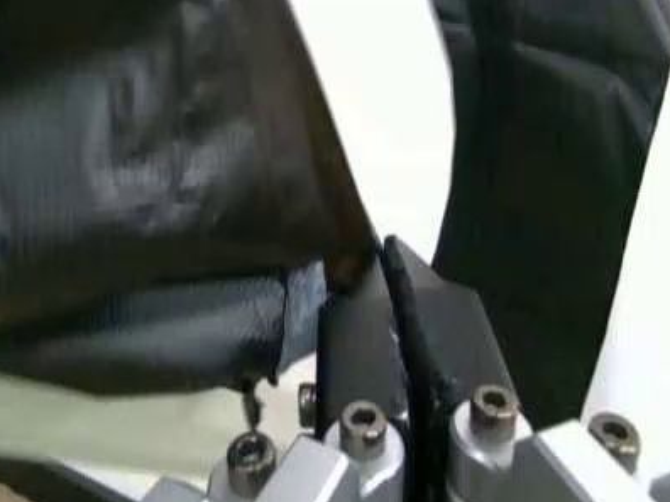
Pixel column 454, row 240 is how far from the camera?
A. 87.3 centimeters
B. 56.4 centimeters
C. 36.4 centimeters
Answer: C
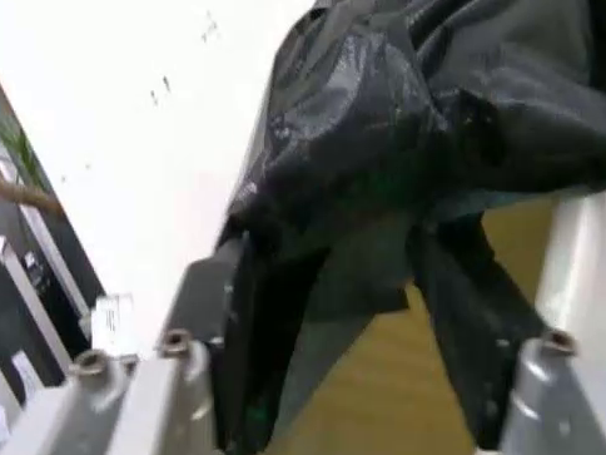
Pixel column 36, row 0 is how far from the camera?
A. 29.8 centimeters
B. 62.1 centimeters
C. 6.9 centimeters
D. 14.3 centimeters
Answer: B
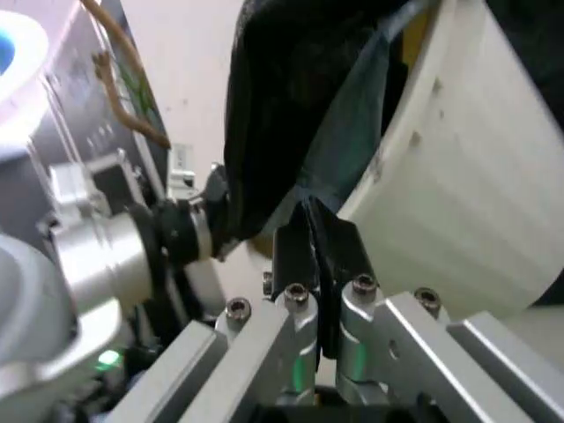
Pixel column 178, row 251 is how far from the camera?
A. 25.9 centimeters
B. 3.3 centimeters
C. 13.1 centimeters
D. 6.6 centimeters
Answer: A
